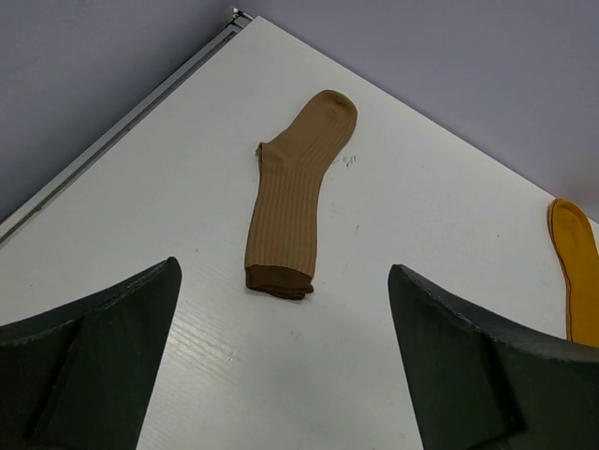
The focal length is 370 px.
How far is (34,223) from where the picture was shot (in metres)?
0.36

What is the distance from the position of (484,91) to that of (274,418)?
1.665ft

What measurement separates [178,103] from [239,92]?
0.09 meters

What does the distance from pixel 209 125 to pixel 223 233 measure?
0.502 ft

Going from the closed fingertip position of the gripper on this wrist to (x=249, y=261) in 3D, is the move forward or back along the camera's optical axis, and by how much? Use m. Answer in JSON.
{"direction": "forward", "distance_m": 0.246}

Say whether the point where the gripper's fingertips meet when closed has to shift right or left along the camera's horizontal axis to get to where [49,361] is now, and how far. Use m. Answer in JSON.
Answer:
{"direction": "left", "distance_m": 0.044}

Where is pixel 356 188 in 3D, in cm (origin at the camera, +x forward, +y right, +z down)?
(48.8, 7.7, -5.1)

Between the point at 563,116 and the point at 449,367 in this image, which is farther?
the point at 563,116

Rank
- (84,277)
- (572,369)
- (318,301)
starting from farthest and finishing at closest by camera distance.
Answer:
(318,301) → (84,277) → (572,369)

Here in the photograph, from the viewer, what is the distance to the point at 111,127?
457mm

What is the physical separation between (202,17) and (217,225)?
13.57 inches

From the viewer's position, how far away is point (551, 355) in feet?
0.20

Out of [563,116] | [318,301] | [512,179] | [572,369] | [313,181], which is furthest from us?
[512,179]

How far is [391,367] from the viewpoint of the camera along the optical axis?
1.309 ft

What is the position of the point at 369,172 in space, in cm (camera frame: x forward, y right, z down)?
(50.7, 9.8, -7.7)

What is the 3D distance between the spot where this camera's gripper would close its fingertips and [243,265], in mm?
258

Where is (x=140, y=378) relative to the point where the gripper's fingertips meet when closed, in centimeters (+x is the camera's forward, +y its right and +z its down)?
(-3.6, -4.3, 2.9)

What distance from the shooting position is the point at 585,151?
20.62 inches

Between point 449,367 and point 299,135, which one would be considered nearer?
point 449,367

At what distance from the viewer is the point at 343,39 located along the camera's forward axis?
1.841 ft

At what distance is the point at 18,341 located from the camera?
68 millimetres

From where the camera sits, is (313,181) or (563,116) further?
(563,116)

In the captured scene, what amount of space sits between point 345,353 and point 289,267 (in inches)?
4.32

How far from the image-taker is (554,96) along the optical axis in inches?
19.12

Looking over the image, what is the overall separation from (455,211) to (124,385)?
50.4 cm

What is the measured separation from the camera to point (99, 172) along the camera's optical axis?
0.40 metres

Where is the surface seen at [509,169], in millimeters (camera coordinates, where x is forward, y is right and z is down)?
(598, 348, -96)
